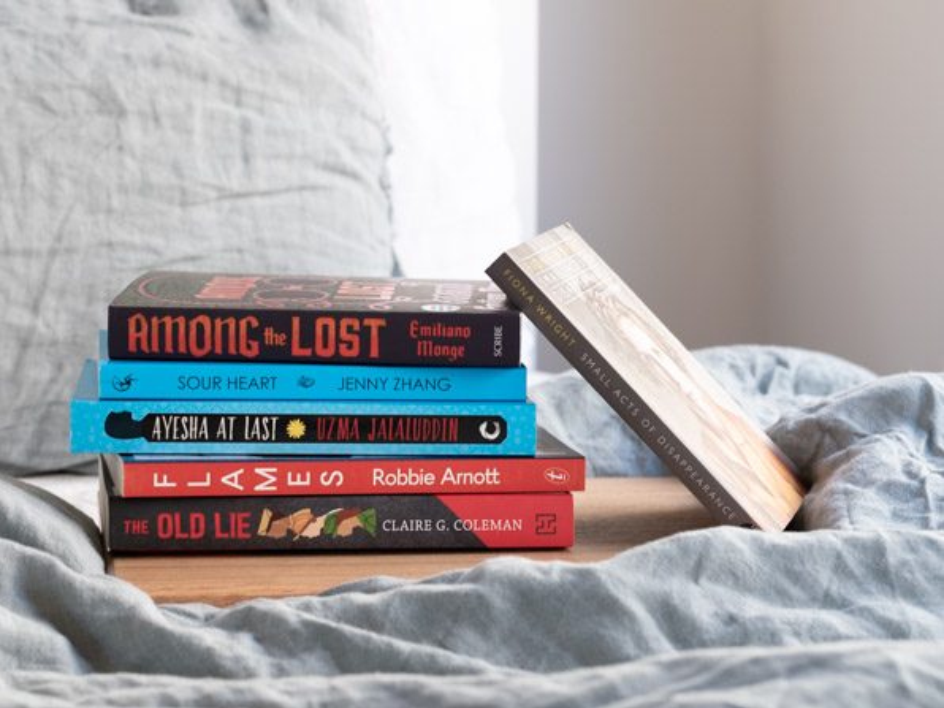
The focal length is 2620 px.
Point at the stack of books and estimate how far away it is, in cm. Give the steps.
Pixel: (319, 420)
Endpoints: (76, 396), (580, 458)
Size in the image = √((580 − 76)² + (458 − 396)²) = 508 px
Real size ≈ 25.1 cm
Depth = focal length × real size / size in the image = 2620 × 25.1 / 508 = 129.5 cm
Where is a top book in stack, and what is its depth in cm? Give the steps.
Pixel: (314, 320)
Endpoints: (111, 317), (517, 323)
Size in the image = √((517 − 111)² + (323 − 317)²) = 406 px
Real size ≈ 20.0 cm
Depth = focal length × real size / size in the image = 2620 × 20.0 / 406 = 129.1 cm
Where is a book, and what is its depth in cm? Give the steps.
Pixel: (349, 472)
Endpoints: (111, 477), (582, 472)
Size in the image = √((582 − 111)² + (477 − 472)²) = 471 px
Real size ≈ 23.3 cm
Depth = focal length × real size / size in the image = 2620 × 23.3 / 471 = 129.6 cm
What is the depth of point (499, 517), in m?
1.310
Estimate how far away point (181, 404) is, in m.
1.286
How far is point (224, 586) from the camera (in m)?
1.233
